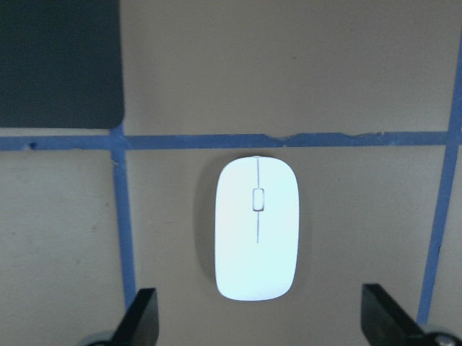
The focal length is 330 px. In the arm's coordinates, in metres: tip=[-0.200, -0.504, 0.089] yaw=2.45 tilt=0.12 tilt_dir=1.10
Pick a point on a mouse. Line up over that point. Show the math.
Mouse: pixel (257, 238)
Spot straight below the gripper: (248, 238)
Error right in the image ≈ 0.007 m
Error up in the image ≈ -0.001 m
Image right, in the arm's axes = (cos(yaw), sin(yaw)) = (cos(2.45), sin(2.45)) = (-0.770, 0.638)
Image up, in the arm's axes = (-sin(yaw), cos(yaw)) = (-0.638, -0.770)
Move = error right × image right + error up × image up = 0.007 × (-0.770, 0.638) + (-0.001) × (-0.638, -0.770) = (-0.005, 0.005) m
New position = tip + move = (-0.200, -0.504) + (-0.005, 0.005) = (-0.205, -0.499) m
Length of the move = √((-0.005)² + 0.005²) = 0.007 m
Already lined up (within 0.02 m)? 0.007 < 0.02, so yes
